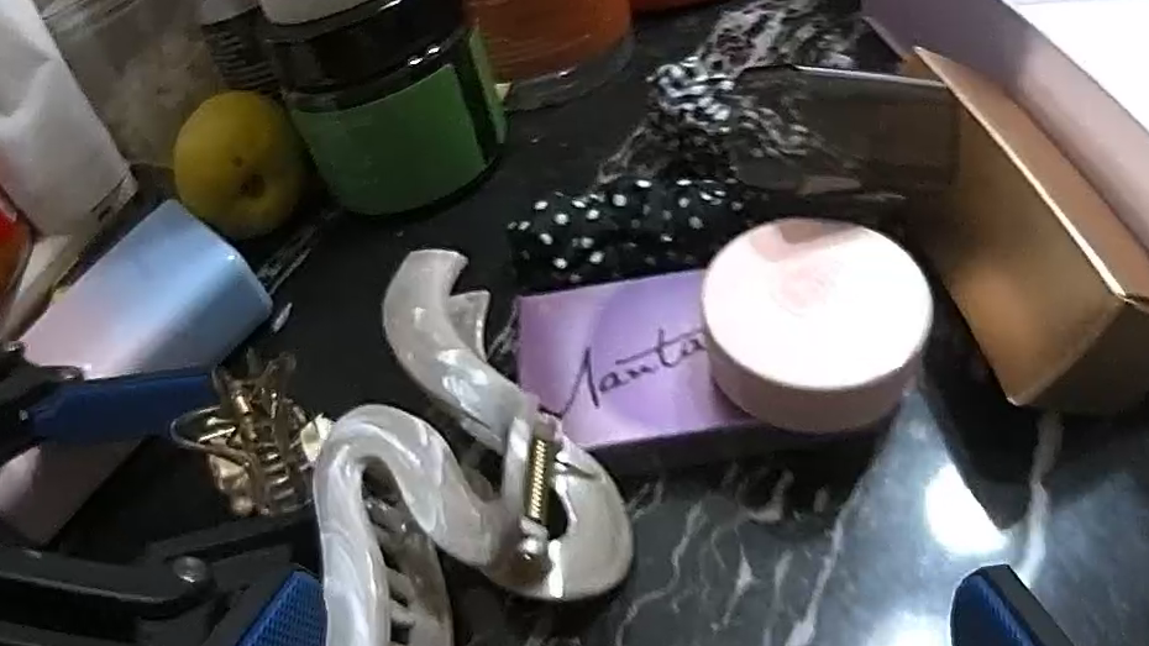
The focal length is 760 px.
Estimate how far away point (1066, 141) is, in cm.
18.7
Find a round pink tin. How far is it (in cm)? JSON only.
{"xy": [814, 321], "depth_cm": 15.6}
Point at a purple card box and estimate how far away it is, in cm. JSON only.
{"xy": [618, 372], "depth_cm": 18.2}
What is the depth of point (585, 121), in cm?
28.2
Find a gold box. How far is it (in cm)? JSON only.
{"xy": [1049, 292], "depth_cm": 14.6}
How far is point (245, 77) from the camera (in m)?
0.26
